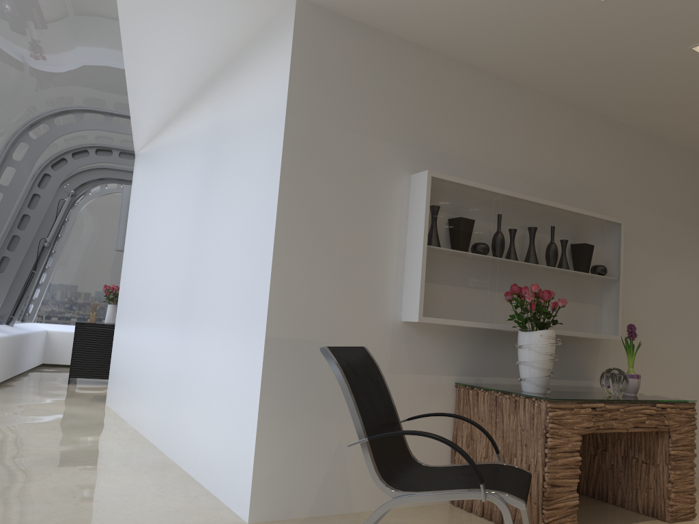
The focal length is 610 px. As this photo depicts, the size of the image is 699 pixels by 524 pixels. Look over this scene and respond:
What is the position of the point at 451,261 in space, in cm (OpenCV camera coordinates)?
(63, 0, 373)

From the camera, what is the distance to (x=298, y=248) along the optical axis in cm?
338

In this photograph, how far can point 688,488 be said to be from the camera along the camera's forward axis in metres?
3.85

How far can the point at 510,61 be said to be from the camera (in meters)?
4.05

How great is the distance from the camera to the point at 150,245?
5858mm

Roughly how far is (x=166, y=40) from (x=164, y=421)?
282 centimetres

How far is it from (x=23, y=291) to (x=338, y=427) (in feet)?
23.8

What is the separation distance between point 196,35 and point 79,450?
10.1ft

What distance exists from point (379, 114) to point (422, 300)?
3.83 feet

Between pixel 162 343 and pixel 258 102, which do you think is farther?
pixel 162 343

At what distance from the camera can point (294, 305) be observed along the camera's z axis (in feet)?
11.0

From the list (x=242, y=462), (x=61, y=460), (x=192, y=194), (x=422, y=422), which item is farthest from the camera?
(x=192, y=194)

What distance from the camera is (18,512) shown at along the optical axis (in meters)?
3.04

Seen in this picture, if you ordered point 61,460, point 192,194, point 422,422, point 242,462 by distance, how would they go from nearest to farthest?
point 242,462 < point 422,422 < point 61,460 < point 192,194

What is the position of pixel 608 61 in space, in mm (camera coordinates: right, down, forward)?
(1686, -1308, 3939)

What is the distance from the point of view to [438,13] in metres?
3.52

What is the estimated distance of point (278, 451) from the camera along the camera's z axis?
10.7 ft

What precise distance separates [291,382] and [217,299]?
0.96m

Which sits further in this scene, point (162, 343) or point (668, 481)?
point (162, 343)

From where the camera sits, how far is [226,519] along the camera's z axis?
318cm

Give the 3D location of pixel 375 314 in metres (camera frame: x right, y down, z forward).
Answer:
(0.16, 0.31, 3.62)

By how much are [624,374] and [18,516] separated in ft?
11.5

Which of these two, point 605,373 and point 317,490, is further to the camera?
point 605,373
